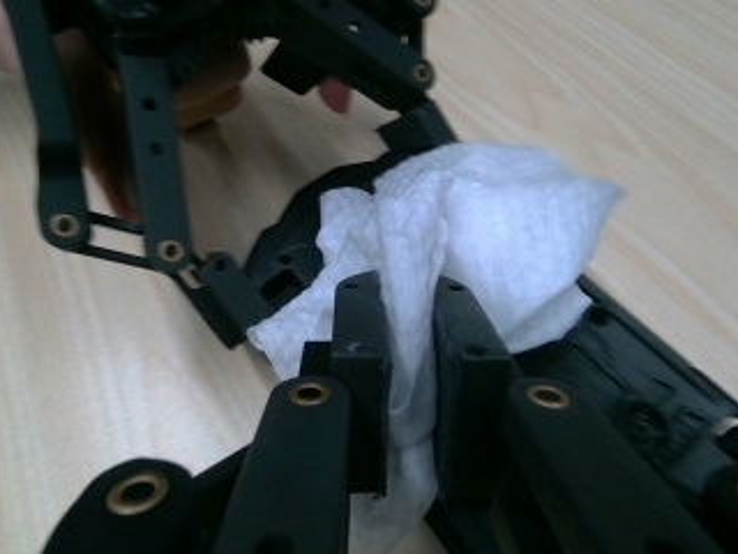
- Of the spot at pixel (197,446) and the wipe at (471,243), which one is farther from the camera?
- the spot at pixel (197,446)
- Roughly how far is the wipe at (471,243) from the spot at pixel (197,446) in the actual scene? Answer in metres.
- approximately 0.093 metres
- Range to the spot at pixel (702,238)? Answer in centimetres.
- approximately 17.4 centimetres
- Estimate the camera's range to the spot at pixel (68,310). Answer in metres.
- approximately 0.158 metres
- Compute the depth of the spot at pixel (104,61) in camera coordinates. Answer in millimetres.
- approximately 117 millimetres
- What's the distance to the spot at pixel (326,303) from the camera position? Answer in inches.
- approximately 4.0 inches
